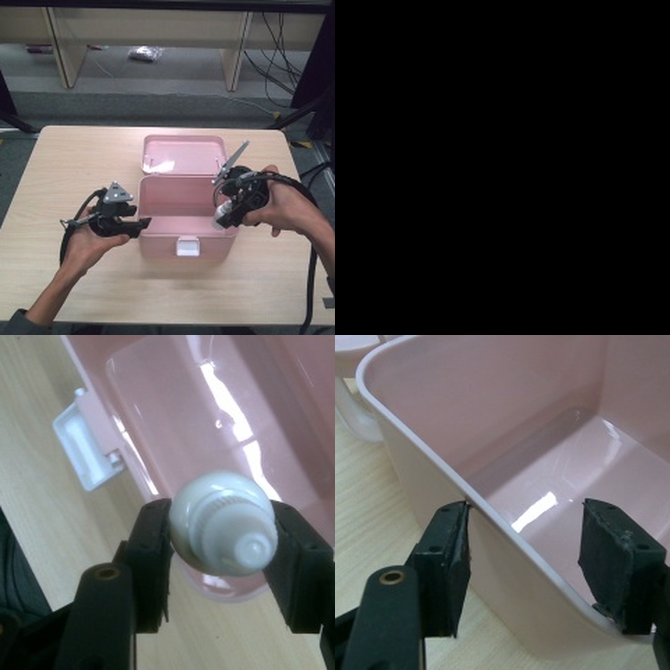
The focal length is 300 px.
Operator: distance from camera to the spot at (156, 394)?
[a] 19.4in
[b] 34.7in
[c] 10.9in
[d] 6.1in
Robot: [c]
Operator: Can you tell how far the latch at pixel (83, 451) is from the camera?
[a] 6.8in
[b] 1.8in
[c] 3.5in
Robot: [a]
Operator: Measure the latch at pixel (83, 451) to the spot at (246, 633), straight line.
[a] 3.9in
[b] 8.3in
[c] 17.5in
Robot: [b]
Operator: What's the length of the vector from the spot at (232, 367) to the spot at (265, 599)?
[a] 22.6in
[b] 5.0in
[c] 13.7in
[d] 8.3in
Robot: [d]
